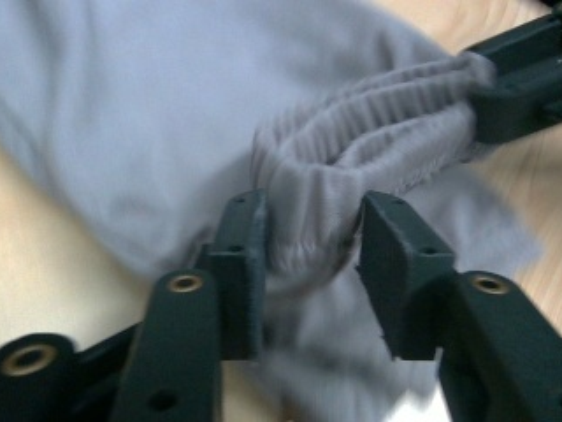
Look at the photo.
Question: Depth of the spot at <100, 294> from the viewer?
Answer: 13.8 cm

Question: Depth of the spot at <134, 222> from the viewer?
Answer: 13.8 cm

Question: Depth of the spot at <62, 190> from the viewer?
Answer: 14.6 cm

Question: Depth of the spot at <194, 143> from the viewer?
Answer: 16.9 cm

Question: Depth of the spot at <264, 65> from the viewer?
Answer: 20.7 cm

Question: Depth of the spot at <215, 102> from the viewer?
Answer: 18.5 cm

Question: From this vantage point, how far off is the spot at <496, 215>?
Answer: 18.9 cm

